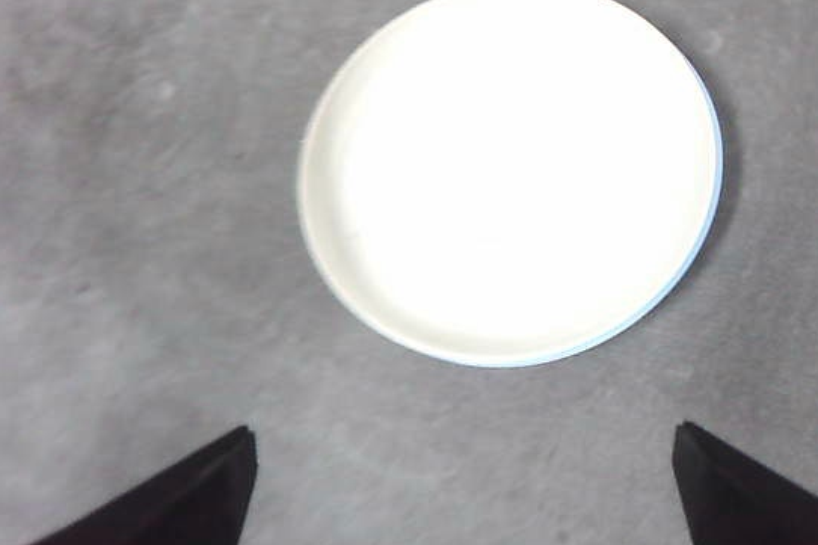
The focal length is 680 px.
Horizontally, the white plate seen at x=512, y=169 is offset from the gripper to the right.
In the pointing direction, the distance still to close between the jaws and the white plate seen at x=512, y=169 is 25.3 centimeters.
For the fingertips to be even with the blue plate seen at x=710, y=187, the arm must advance 20.5 centimeters.
